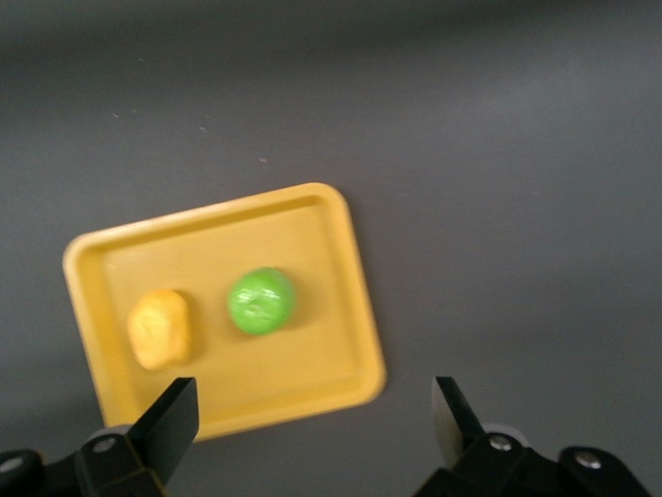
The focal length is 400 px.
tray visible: YES
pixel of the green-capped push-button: Not in the image
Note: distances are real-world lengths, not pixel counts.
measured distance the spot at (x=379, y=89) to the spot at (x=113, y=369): 459 mm
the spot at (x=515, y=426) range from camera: 506 mm
